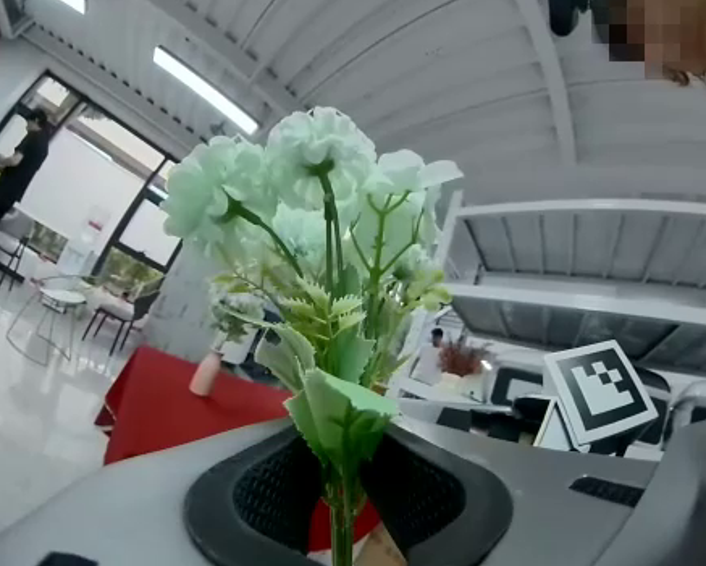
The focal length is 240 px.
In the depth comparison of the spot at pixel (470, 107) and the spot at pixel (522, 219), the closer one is the spot at pixel (522, 219).
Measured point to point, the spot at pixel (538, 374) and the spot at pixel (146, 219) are 168 in apart.
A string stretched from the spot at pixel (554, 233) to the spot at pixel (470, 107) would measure 47 in.
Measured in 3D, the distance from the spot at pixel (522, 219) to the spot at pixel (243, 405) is 54 in.
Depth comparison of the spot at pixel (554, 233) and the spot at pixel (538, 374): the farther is the spot at pixel (554, 233).
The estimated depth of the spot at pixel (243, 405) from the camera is 25 in.
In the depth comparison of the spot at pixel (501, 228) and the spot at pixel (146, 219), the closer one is the spot at pixel (501, 228).
